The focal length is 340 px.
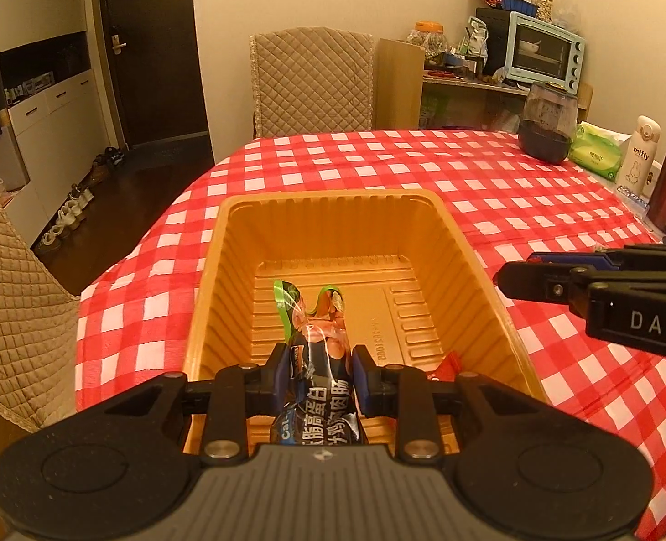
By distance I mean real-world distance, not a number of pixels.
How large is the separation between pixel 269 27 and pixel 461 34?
0.83m

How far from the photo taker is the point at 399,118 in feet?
3.84

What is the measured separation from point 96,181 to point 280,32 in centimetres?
200.2

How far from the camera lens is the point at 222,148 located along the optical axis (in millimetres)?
1359

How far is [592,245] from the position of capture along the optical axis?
382 millimetres

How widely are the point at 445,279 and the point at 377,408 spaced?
205 mm

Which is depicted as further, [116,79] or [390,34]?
[116,79]

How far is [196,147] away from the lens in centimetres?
252.2

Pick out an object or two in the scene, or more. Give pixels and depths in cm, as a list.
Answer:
- orange tray (331, 200): 31.9 cm
- sausage snack pack (315, 345): 14.4 cm

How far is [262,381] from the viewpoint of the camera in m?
0.10

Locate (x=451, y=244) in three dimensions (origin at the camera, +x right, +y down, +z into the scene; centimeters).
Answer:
(10.2, -2.2, 27.9)

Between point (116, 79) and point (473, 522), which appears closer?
point (473, 522)

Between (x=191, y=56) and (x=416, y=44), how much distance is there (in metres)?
2.09

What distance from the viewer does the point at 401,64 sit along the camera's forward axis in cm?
104.1

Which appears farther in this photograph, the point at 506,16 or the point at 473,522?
the point at 506,16

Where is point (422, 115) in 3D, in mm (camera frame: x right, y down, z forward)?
(403, -689, 1365)

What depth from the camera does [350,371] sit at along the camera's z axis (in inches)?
5.49

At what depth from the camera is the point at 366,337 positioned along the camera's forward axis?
27.8 cm
